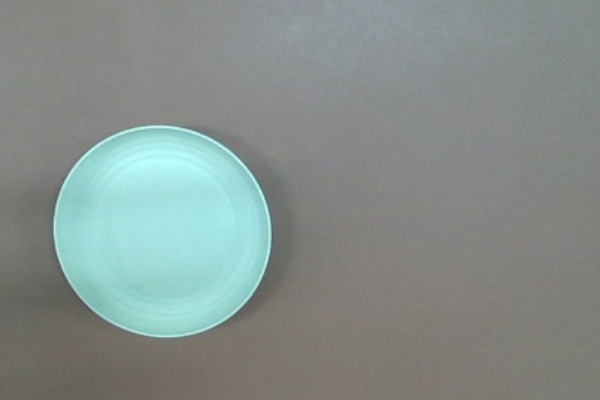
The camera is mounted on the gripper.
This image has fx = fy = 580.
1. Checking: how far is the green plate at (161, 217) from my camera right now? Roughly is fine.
61 centimeters
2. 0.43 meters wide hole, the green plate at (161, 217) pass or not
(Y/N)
Y
